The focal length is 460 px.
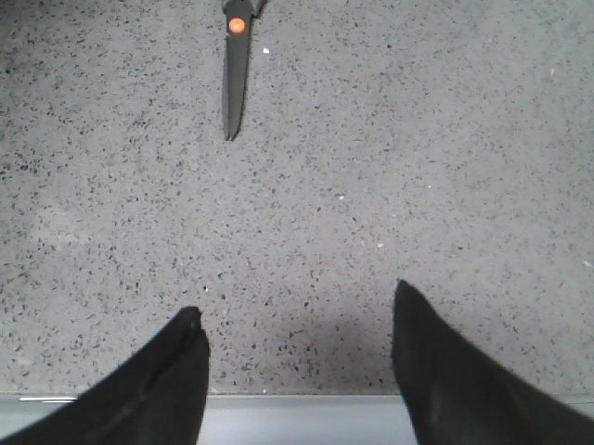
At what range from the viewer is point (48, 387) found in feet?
0.664

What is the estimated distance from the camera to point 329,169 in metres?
0.264

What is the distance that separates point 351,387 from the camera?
0.217 meters

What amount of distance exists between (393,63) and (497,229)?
0.411 feet

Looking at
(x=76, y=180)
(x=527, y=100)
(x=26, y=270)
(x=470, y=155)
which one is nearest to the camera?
(x=26, y=270)

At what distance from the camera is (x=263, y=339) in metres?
0.221

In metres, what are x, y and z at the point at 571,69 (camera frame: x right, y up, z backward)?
(0.191, 0.099, -0.318)

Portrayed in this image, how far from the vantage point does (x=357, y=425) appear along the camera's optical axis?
0.211 meters

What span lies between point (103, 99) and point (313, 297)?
0.539ft

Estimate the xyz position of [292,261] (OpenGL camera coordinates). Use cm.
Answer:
(-0.1, -2.6, -23.8)

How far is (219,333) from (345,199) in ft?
0.325

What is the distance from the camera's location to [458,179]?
27.1 cm

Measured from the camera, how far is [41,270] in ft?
0.729

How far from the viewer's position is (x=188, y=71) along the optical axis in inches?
11.02

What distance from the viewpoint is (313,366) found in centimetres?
21.9

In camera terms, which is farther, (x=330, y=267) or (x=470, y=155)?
(x=470, y=155)

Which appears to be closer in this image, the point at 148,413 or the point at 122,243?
the point at 148,413

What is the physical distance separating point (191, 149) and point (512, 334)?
0.648 ft

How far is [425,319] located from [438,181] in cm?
18.3

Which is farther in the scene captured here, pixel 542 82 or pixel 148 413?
pixel 542 82

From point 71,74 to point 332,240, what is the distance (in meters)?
0.180

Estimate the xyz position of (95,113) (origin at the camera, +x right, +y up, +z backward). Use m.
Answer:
(-0.113, 0.056, -0.260)

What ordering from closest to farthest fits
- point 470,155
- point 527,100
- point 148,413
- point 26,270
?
point 148,413 < point 26,270 < point 470,155 < point 527,100
